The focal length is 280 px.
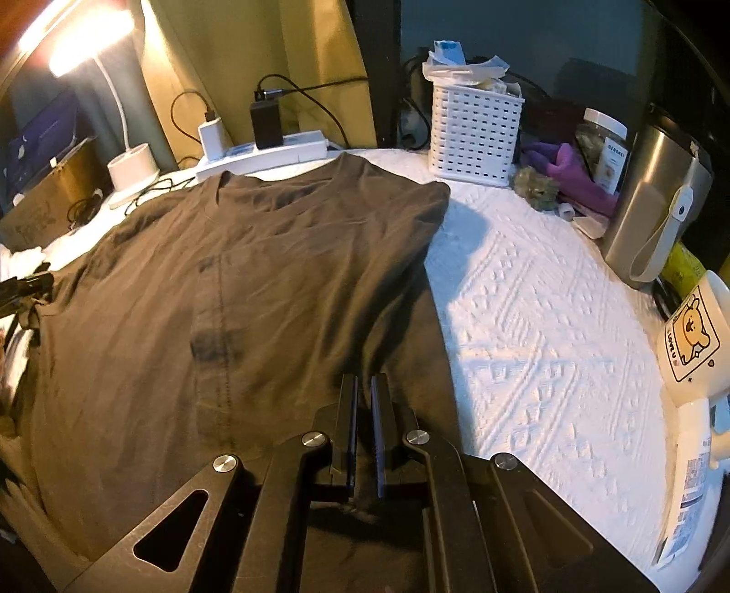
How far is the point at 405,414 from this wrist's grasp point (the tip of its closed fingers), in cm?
4.4

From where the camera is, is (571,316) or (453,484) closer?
(453,484)

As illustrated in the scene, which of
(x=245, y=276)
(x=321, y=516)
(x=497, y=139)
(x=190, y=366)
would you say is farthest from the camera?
(x=497, y=139)

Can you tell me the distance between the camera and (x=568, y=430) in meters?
0.12

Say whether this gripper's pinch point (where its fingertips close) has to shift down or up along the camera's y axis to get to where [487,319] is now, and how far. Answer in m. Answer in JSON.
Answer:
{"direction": "up", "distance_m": 0.031}

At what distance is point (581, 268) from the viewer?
194mm

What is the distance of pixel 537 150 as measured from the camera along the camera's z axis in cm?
27.9

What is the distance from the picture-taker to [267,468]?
0.07 m

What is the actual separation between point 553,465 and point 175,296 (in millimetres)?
273

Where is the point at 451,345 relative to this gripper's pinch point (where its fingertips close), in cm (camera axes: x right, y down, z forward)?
(5.0, -1.6, 2.7)

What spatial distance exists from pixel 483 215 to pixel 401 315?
153mm

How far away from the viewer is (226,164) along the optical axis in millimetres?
307

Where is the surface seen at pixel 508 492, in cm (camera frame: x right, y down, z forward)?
(3.5, 4.3, 5.0)

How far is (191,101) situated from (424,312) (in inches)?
16.84

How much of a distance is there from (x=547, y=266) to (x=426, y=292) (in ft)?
0.39

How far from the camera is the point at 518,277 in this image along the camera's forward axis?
18.8cm

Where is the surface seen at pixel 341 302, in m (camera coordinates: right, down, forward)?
(-0.012, -0.005, 0.169)

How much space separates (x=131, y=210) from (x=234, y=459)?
17.32 inches

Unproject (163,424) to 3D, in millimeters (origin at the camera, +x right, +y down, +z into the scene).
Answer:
(-115, 66, 123)

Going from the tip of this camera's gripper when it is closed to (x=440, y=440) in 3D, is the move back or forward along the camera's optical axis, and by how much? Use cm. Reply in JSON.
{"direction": "back", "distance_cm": 5.7}

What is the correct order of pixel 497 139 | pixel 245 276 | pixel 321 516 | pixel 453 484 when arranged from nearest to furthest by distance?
pixel 453 484
pixel 321 516
pixel 245 276
pixel 497 139

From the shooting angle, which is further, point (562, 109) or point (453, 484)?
point (562, 109)

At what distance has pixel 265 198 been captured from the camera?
25.6cm

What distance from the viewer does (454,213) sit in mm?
243

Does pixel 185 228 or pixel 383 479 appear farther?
pixel 185 228

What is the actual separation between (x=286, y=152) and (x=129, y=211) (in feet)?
0.85

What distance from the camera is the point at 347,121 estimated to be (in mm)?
324
